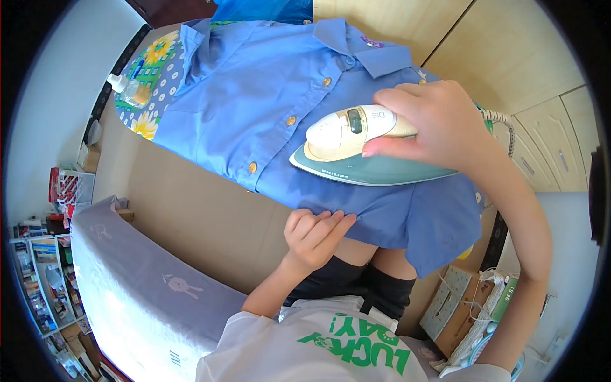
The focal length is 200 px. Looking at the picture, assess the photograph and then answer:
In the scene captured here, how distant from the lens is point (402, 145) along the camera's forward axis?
0.145 metres

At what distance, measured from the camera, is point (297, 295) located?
1.378 ft

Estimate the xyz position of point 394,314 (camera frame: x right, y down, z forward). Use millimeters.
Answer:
(215, 288, 374)

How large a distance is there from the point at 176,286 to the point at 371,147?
0.691 m

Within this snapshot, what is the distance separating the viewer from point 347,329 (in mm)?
266

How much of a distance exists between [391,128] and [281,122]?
0.161 meters

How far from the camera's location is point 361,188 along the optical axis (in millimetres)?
254

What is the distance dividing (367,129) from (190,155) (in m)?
0.259

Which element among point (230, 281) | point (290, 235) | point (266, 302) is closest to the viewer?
point (290, 235)

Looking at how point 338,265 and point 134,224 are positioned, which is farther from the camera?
point 134,224

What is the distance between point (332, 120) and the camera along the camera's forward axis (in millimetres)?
157

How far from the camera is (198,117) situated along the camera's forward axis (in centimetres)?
24.9

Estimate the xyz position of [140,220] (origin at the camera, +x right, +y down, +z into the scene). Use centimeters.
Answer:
(-95.1, 14.5, 82.4)

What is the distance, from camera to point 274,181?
26.2 cm

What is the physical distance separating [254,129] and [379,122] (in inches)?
6.88

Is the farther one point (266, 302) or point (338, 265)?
point (338, 265)

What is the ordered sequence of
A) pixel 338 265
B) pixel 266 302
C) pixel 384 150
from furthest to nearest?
pixel 338 265
pixel 266 302
pixel 384 150

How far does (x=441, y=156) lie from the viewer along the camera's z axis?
0.426 ft

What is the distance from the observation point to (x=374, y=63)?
0.771 ft

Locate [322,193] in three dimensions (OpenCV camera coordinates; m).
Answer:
(0.023, -0.002, 0.258)

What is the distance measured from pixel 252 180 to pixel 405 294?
1.414ft

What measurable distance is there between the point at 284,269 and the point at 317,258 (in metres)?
0.097
